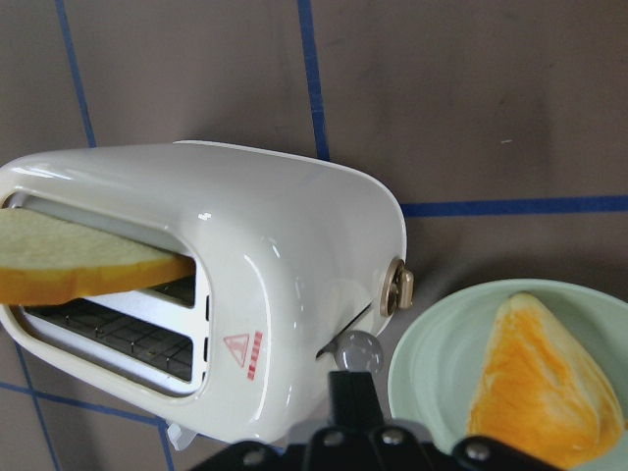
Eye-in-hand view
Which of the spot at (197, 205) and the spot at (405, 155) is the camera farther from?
The spot at (405, 155) is the more distant one.

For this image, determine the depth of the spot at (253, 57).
Estimated at 0.343 m.

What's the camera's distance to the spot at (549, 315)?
Around 0.282 m.

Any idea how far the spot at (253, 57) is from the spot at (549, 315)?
I get 0.272 m.

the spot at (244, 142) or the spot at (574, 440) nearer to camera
The spot at (574, 440) sits closer.

